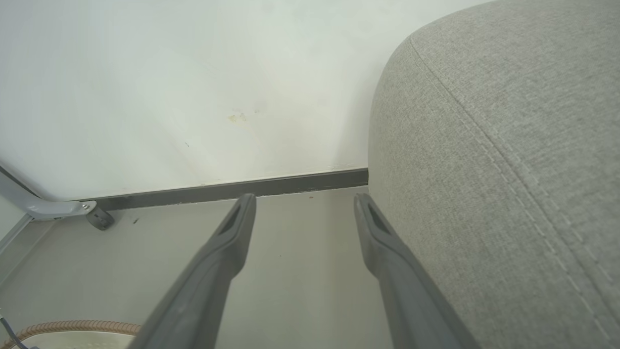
point 319,334 z distance from camera - 13.7 inches
point 284,303 to the castor @ 99,218 dist - 21.4 inches
camera-to-castor @ 99,218 distance - 24.0 inches
depth at the dark baseboard @ 234,188 - 22.7 inches
farther-by point 308,123 vs point 289,321 - 3.1 inches
further back: point 531,25 or point 233,247 - point 531,25
